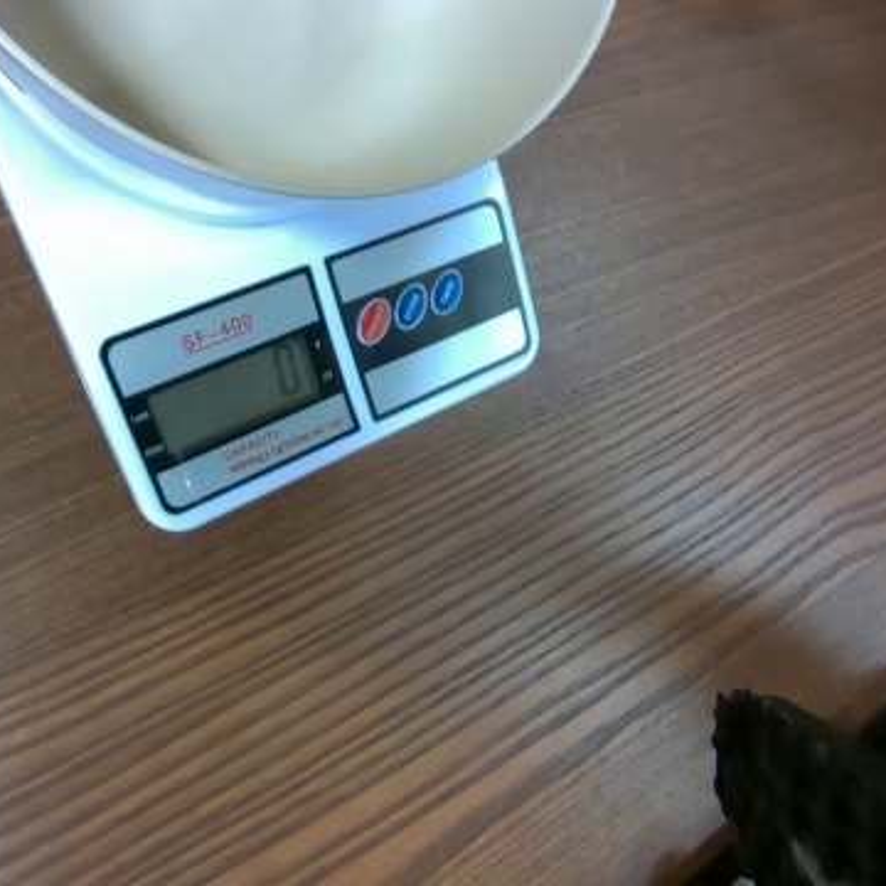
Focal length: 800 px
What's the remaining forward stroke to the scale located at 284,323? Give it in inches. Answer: 6.4 in
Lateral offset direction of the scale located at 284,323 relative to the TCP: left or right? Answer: left
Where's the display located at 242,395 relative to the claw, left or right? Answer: left
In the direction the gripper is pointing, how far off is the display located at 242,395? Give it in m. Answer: 0.152 m
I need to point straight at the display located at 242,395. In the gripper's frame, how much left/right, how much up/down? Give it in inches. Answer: 1.5 in to the left / 0.8 in down
